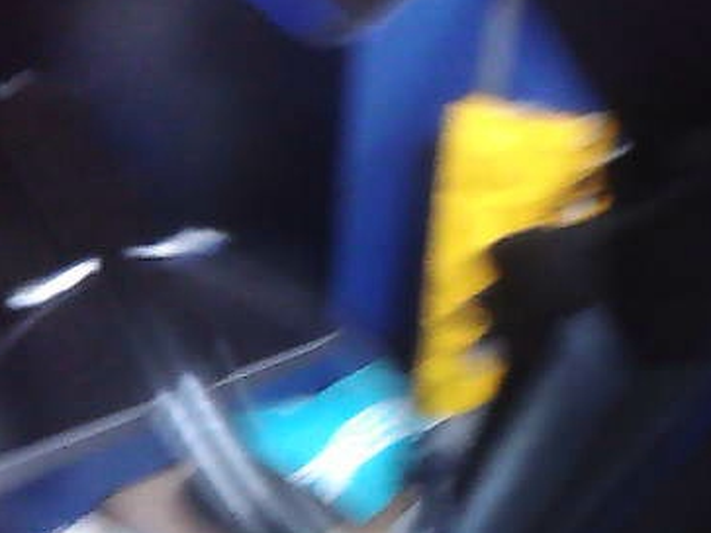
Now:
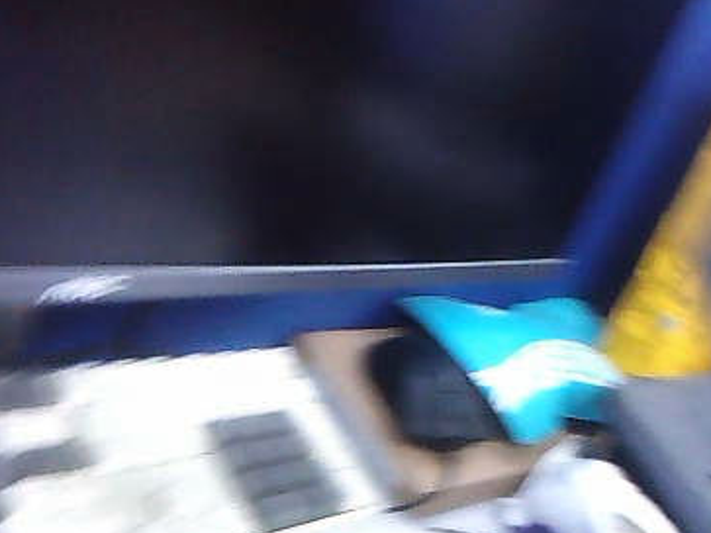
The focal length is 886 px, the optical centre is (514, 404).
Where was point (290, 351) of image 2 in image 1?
[101, 519]
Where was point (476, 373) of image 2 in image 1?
[302, 469]
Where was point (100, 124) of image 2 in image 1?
out of view
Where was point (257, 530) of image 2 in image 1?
out of view
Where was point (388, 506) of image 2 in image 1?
out of view
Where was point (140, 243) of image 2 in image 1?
out of view
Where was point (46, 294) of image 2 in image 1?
out of view
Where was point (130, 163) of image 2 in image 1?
out of view
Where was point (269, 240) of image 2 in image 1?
out of view
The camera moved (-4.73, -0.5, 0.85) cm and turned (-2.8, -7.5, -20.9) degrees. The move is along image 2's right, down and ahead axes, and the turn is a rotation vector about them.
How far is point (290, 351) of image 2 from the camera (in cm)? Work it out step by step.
Match in image 1: (101, 519)
Lens distortion: small
With the camera's turn undone = (101, 519) rotated by (2.8, 7.5, 20.9) degrees = (228, 345)
Parallax in x = 228 - 290 = -62 px
Pixels from centre = 228 - 514 = -286 px
Depth = (focal length × move right - pixels from centre × move ahead) / parallax = (886 × (-4.73) - (-286) × 0.85) / (-62) = (-4190.78 - (-243.1)) / (-62) = -3947.68 / (-62) = 63.7 cm
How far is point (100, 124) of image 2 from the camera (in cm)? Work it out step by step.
Match in image 1: out of view, so can't triangulate
Depth by eye ≈ 30.9 cm
